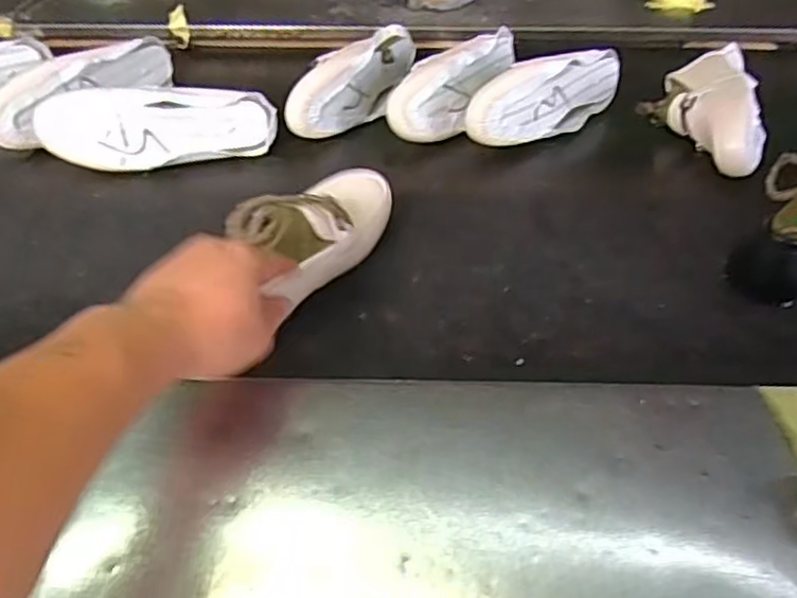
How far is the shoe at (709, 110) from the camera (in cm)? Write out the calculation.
Edge pixels: (664, 76), (764, 149)
Physical size parallel to the image plane ≈ 14.1 cm
Size in the image = √((764 − 664)² + (149 − 76)²) = 124 px
Focal length ≈ 690 px
Depth = focal length × physical size ÷ size in the image = 690 × 14.1 ÷ 124 = 78.5 cm
